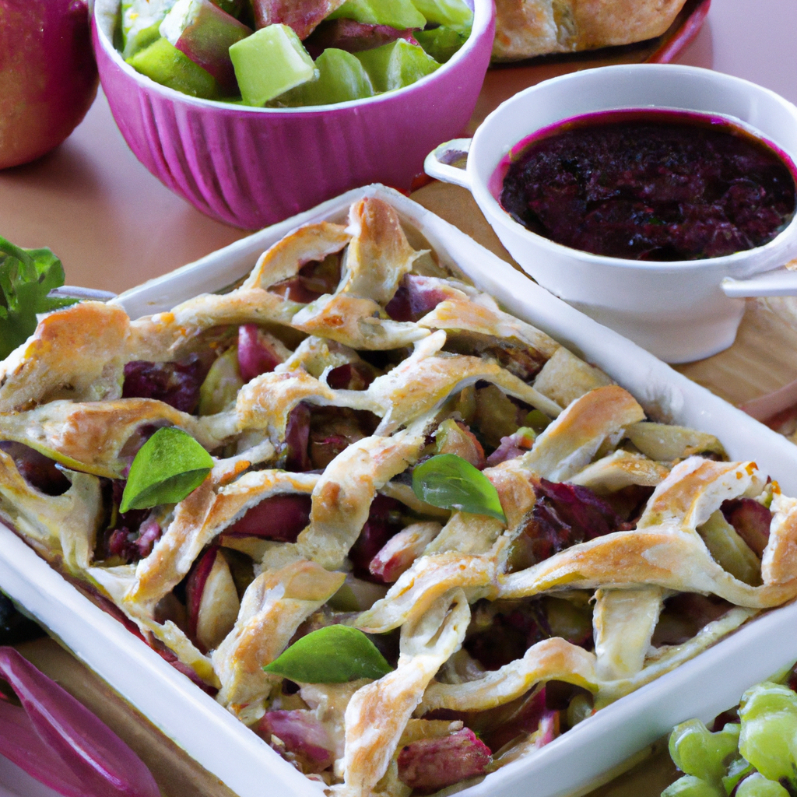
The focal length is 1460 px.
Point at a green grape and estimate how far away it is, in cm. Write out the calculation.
Location: (703, 749)
Edges: (669, 745), (735, 753)
Span in pixels = sqrt((735 - 669)^2 + (753 - 745)^2) = 66 px
Actual span: about 1.8 cm
Depth = focal length * actual span / span in pixels = 1460 * 1.8 / 66 = 39.8 cm
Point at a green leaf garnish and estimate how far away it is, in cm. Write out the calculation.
Location: (330, 658)
Edges: (263, 668), (380, 654)
Span in pixels = sqrt((380 - 263)^2 + (668 - 654)^2) = 118 px
Actual span: about 3.4 cm
Depth = focal length * actual span / span in pixels = 1460 * 3.4 / 118 = 42.1 cm
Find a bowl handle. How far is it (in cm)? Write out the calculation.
Location: (446, 160)
Edges: (444, 181), (455, 138)
Span in pixels = sqrt((455 - 444)^2 + (181 - 138)^2) = 44 px
Actual span: about 1.7 cm
Depth = focal length * actual span / span in pixels = 1460 * 1.7 / 44 = 56.4 cm
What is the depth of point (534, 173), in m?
0.546
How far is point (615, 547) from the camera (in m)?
0.444
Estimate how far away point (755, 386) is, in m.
0.543
